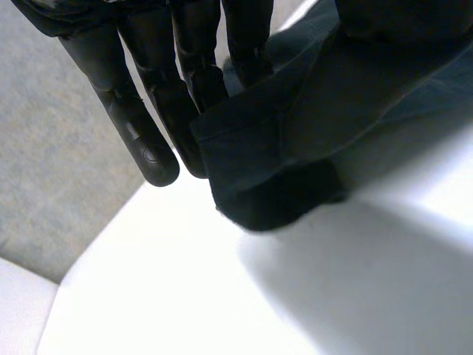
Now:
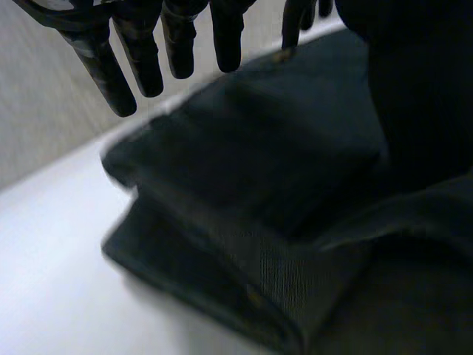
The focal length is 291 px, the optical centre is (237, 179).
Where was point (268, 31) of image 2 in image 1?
out of view
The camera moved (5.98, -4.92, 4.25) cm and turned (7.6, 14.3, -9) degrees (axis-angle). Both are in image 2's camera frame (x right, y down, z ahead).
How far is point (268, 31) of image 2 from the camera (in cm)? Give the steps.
Match in image 1: out of view, so can't triangulate
Estimated depth ≈ 78.4 cm
